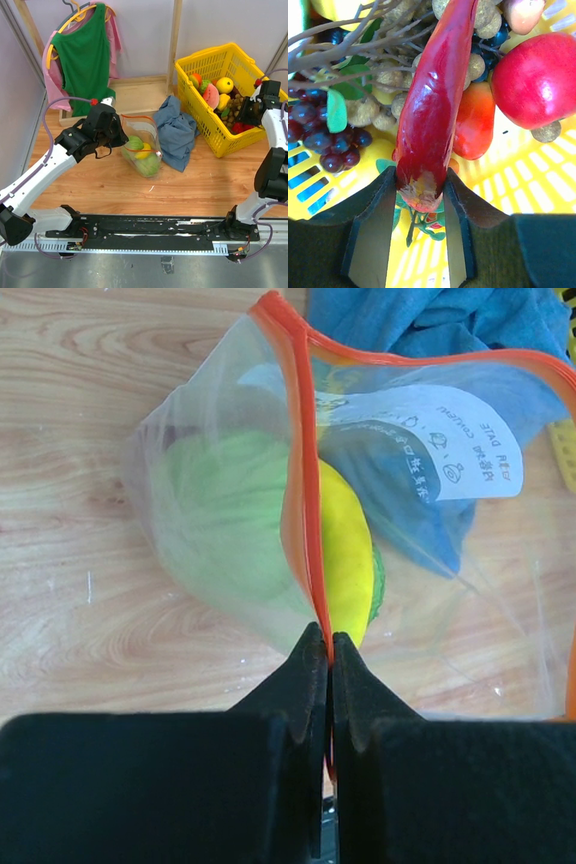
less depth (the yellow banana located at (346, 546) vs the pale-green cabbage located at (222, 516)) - The pale-green cabbage
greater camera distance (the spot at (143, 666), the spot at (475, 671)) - The spot at (475, 671)
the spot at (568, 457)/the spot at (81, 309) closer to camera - The spot at (81, 309)
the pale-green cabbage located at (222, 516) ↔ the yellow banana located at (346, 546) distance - 0.074 meters
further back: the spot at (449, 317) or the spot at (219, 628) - The spot at (219, 628)
